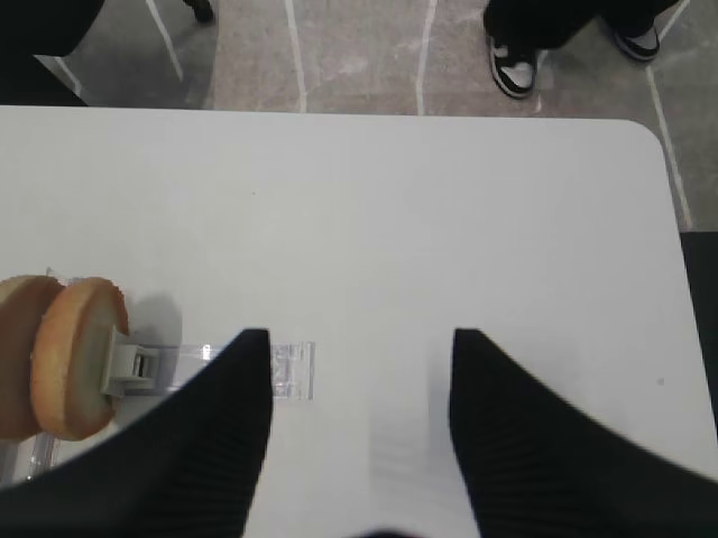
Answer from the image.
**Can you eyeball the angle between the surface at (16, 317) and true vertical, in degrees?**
8°

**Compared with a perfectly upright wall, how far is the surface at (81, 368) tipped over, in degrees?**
3°

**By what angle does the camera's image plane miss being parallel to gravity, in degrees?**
72°

